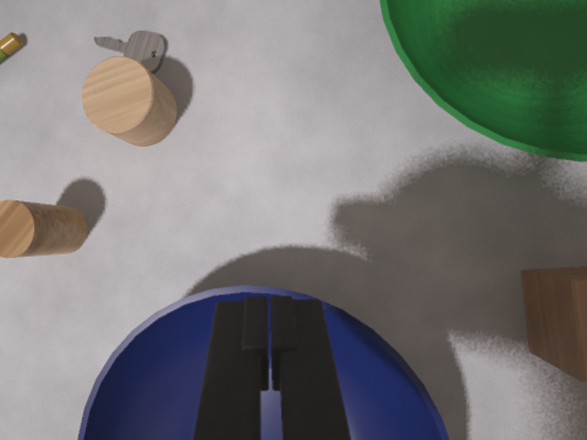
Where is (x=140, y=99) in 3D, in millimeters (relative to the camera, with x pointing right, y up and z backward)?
(-79, 62, -190)

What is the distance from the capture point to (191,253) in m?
0.22

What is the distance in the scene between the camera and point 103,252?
222 mm

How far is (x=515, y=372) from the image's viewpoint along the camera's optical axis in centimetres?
20.4

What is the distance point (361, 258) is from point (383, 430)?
8.6cm

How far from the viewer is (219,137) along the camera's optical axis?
22.0cm

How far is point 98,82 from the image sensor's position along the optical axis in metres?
0.19

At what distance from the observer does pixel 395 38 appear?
0.17 metres

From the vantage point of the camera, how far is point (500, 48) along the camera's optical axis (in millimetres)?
207

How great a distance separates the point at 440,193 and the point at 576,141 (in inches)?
2.33

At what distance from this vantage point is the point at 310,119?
216mm

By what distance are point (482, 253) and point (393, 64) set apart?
0.11 metres

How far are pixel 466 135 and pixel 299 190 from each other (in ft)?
0.30

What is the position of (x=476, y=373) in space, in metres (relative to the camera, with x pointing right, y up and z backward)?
(0.093, -0.079, -0.205)
